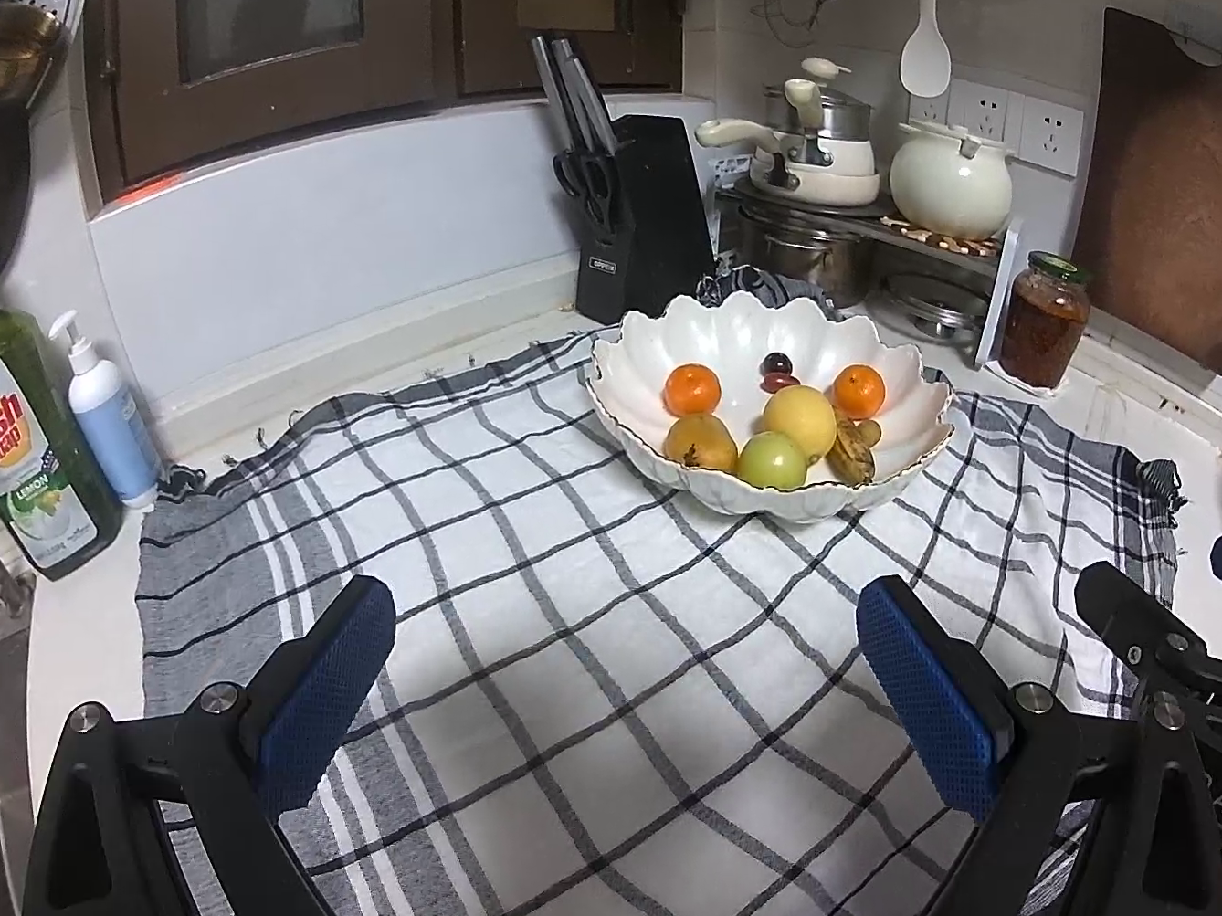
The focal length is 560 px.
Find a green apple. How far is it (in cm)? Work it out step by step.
Location: (773, 460)
Endpoints: (740, 455), (808, 466)
Span in pixels = sqrt((808 - 740)^2 + (466 - 455)^2) = 69 px
Actual span ≈ 4.7 cm
Depth = focal length * actual span / span in pixels = 560 * 4.7 / 69 = 38.1 cm
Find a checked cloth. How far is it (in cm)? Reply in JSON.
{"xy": [540, 621], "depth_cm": 31.1}
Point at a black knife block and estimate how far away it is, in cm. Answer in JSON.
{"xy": [647, 220], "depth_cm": 56.9}
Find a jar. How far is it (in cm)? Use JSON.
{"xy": [1042, 334], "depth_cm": 49.5}
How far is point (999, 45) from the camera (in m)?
0.487
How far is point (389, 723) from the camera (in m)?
0.247
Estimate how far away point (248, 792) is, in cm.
4.6
